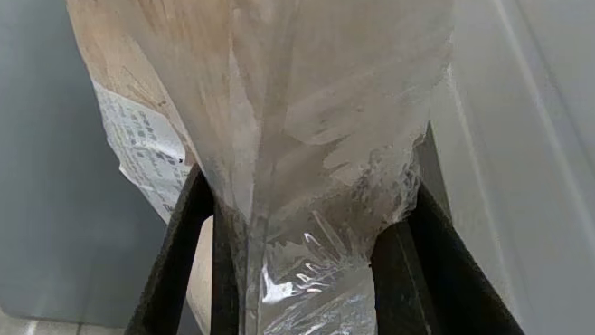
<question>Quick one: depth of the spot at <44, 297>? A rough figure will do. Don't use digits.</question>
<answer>Ninety-eight centimetres.</answer>
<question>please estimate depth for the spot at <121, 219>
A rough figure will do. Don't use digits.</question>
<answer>Eighty centimetres.</answer>
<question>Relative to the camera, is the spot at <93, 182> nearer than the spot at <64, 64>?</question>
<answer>No.</answer>
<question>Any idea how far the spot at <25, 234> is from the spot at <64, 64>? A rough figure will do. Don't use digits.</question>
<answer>Thirty-five centimetres.</answer>
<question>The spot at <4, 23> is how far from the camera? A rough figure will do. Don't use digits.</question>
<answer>Fifty-six centimetres.</answer>
